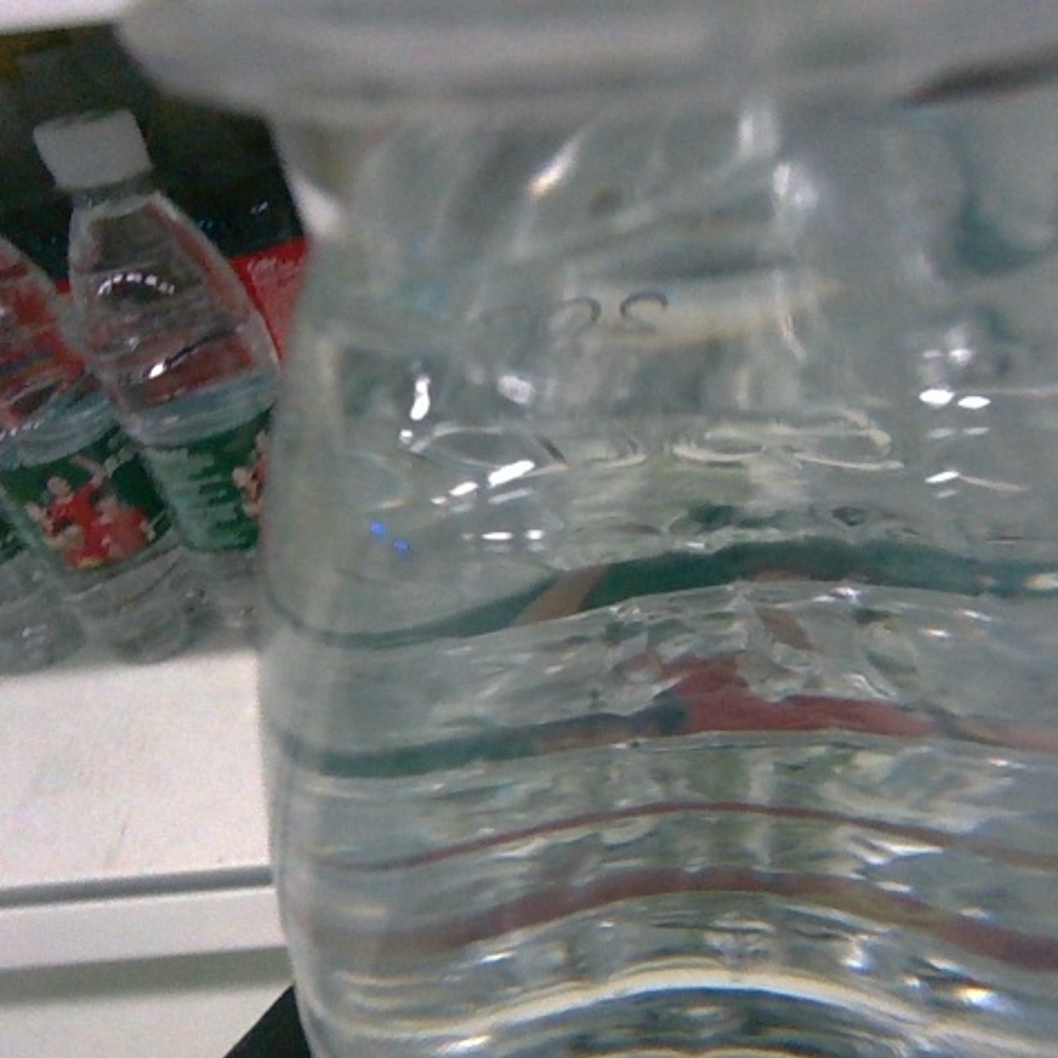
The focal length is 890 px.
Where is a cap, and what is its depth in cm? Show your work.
Location: (87, 150)
Edge pixels: (44, 160), (141, 136)
Span in the image = √((141 − 44)² + (160 − 136)²) = 100 px
Actual span ≈ 3.4 cm
Depth = focal length × actual span / span in the image = 890 × 3.4 / 100 = 30.3 cm
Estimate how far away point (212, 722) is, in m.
0.381
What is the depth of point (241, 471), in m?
0.351
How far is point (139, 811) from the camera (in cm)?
35.2
